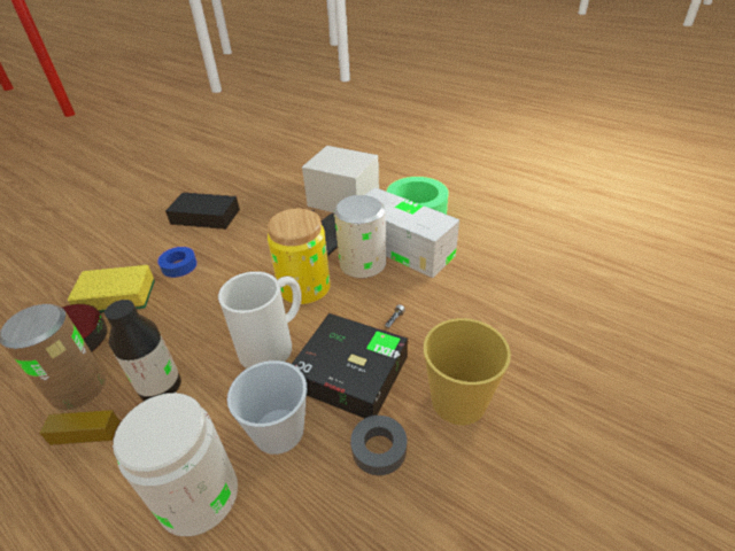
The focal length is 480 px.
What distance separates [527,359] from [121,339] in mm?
483

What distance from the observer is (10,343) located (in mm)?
503

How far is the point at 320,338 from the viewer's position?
1.977 ft

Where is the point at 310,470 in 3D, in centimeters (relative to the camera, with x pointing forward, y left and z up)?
(51.2, 6.1, -20.9)

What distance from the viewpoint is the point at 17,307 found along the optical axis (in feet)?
2.378

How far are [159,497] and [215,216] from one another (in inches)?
21.06

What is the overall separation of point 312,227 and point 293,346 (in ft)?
0.530

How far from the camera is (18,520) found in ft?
1.585

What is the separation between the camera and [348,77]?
1421 mm

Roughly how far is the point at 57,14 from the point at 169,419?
265.3 centimetres

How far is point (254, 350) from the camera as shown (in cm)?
58.8

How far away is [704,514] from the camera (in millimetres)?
462

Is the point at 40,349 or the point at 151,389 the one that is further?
the point at 151,389

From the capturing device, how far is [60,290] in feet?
2.459

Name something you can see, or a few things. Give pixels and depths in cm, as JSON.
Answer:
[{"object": "block", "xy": [80, 427], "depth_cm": 53.1}, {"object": "jar", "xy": [300, 254], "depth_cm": 63.8}, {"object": "can", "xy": [53, 356], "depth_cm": 52.5}]

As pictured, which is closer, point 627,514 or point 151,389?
point 627,514

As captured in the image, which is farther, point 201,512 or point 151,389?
point 151,389

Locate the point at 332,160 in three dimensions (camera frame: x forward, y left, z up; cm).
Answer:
(86.7, 6.4, 21.0)
